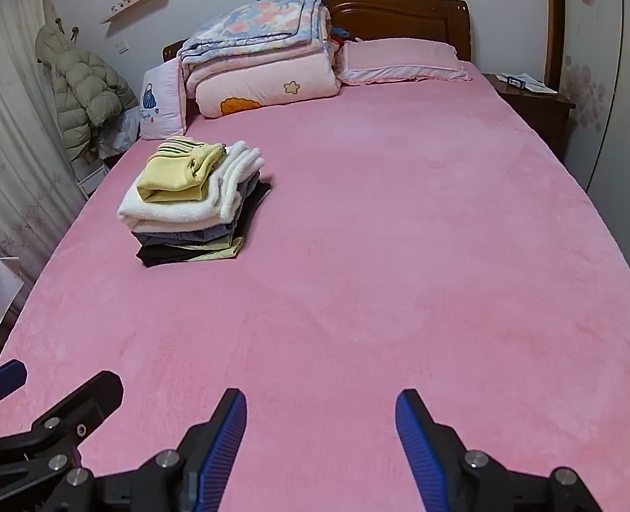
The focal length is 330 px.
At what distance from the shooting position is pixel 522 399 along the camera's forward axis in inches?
14.27

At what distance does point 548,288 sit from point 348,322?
0.374 metres

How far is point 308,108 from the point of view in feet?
4.051

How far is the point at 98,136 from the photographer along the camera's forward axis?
165.6 centimetres

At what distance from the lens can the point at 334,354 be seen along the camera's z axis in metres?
0.478

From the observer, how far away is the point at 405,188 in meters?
0.743

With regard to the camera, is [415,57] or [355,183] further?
[415,57]

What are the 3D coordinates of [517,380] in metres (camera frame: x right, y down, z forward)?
(0.298, 0.170, 0.385)

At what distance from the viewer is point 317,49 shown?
46.80 inches

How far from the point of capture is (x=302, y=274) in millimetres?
604

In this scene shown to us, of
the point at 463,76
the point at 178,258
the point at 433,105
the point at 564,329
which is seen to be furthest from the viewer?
the point at 463,76

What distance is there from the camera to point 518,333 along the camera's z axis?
17.25 inches

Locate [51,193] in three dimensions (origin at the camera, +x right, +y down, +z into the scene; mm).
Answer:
(-1671, -488, 1571)

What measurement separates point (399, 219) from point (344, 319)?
266 mm

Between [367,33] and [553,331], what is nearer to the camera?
[553,331]

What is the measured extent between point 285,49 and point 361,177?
81.3 centimetres

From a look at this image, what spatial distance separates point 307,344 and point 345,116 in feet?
2.956

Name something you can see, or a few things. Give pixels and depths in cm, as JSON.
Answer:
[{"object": "bed", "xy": [399, 290], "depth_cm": 54.1}]
